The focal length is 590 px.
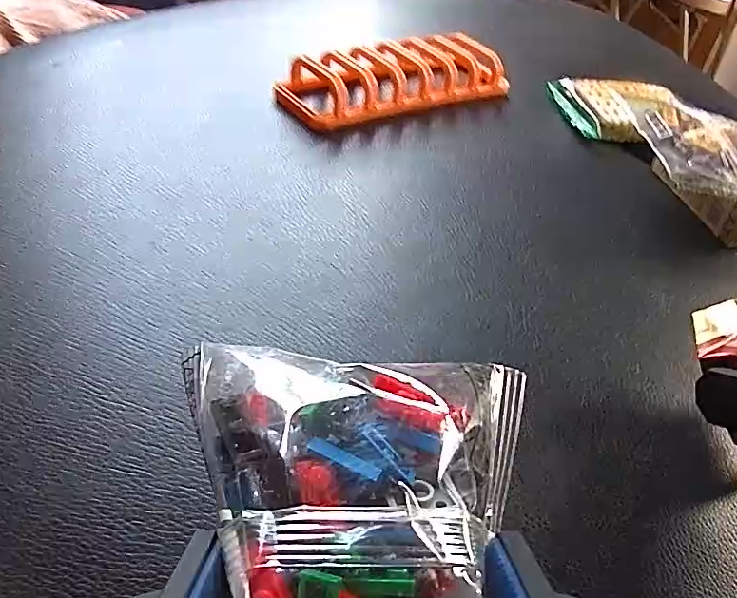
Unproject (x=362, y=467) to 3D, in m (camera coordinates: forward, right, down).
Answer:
(0.116, -0.001, 0.034)

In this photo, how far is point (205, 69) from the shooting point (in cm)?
32.4

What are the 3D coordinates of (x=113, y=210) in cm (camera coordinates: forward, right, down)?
(22.6, -10.5, -3.9)

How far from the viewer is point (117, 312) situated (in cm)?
18.9

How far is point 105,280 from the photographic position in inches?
7.81

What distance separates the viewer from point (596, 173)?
11.66 inches

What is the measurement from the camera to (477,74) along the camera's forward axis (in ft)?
1.06

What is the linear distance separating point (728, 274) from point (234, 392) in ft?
0.82

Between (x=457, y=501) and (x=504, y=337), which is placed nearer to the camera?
(x=457, y=501)

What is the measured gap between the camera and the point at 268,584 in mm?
99

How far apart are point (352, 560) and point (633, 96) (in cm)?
34.8

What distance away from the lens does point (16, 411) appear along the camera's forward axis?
0.515 feet

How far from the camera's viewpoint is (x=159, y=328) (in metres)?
0.19

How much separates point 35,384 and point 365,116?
0.673ft

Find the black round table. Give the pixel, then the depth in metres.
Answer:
[141, 255], 0.210 metres

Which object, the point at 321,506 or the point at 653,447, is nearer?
the point at 321,506

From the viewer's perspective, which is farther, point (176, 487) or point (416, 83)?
point (416, 83)

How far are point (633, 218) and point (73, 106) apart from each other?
30.3 centimetres
